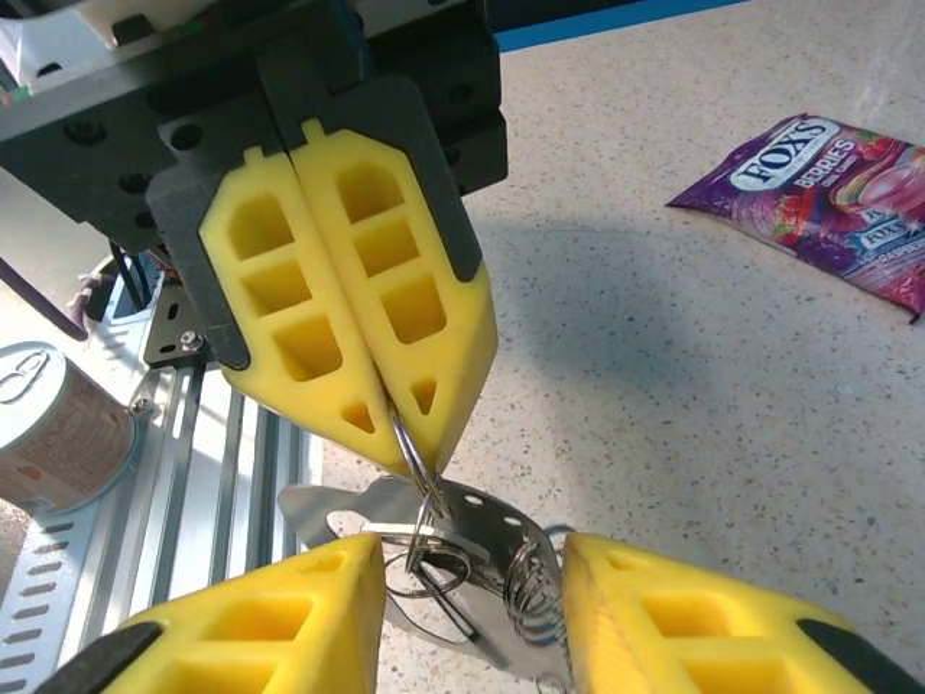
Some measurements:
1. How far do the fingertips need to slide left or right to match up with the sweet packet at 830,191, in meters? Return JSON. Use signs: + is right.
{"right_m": 0.225}
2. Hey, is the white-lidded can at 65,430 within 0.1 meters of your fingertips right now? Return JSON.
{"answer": false}
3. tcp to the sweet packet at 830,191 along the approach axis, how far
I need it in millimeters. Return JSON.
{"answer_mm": 290}
